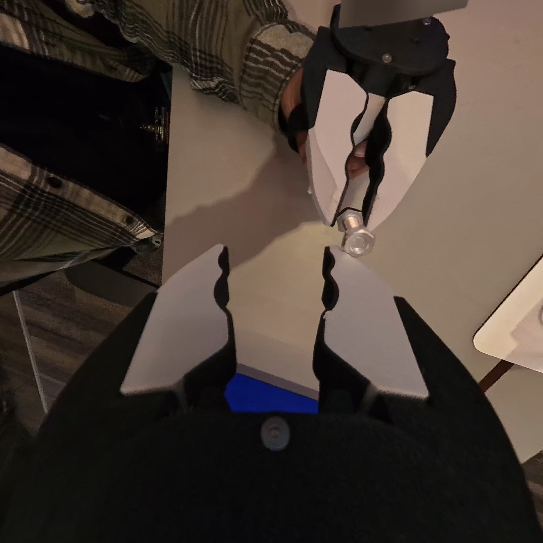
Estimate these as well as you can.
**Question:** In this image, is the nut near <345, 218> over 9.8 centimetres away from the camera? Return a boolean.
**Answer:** True

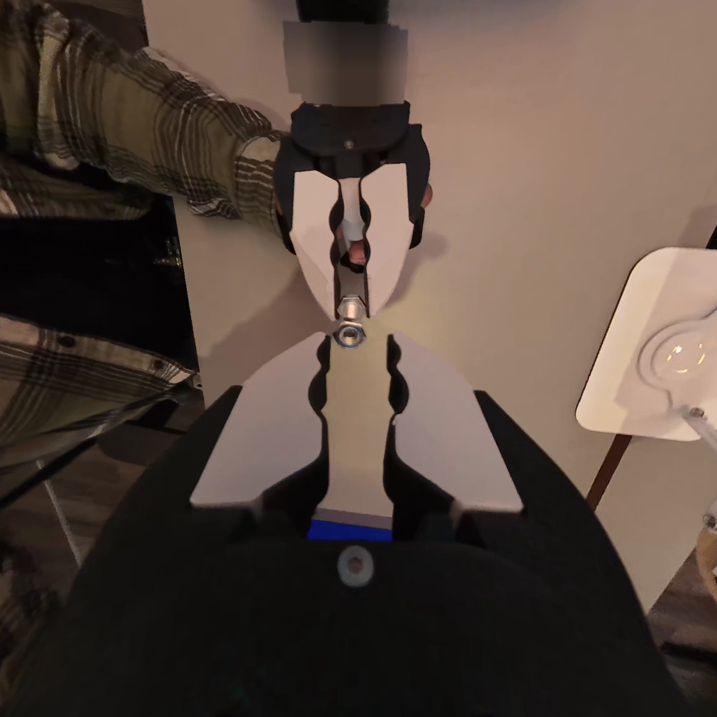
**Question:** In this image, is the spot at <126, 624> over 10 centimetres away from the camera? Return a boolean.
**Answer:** False

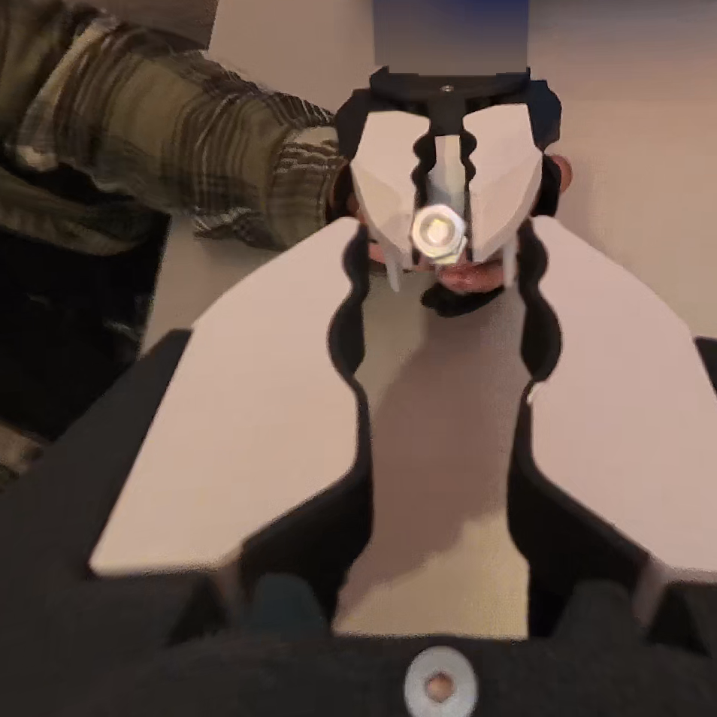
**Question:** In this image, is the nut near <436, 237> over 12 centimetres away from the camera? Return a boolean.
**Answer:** True

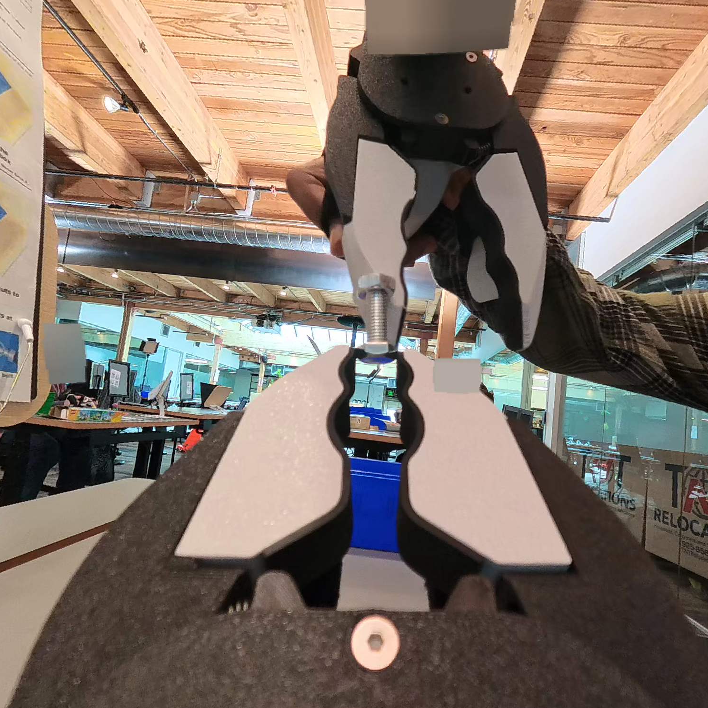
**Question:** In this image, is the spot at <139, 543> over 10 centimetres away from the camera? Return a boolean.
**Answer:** False

